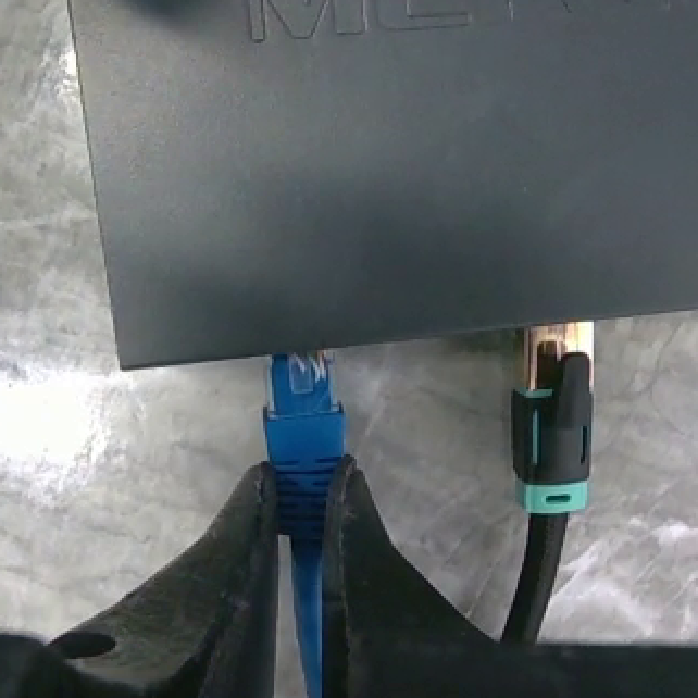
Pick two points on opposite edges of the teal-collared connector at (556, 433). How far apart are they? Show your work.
Actual size ≈ 1.3 cm
Edges: (514, 433), (590, 433)
Apparent size = 590 - 514 = 76 px
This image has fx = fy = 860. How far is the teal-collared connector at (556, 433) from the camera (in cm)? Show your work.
Depth = focal length × actual size / apparent size = 860 × 1.3 / 76 = 14.7 cm
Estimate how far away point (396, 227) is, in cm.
12.7
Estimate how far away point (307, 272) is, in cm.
12.7
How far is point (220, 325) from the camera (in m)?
0.127
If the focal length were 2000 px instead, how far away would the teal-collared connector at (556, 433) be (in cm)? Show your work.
Depth = focal length × actual size / apparent size = 2000 × 1.3 / 76 = 34.2 cm
